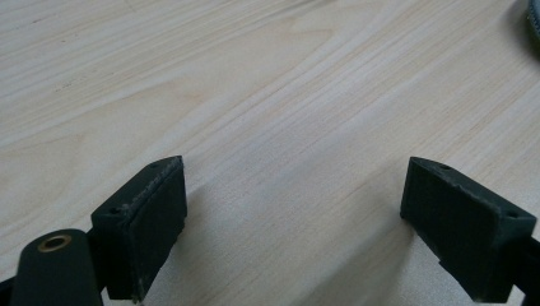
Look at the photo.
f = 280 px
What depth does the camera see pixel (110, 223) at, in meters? 0.059 m
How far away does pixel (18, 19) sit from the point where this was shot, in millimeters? 157 mm
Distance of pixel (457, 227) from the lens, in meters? 0.071 m
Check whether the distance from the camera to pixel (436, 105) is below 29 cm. yes
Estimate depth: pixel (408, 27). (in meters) 0.154 m
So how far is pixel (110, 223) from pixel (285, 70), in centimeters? 10.7 cm
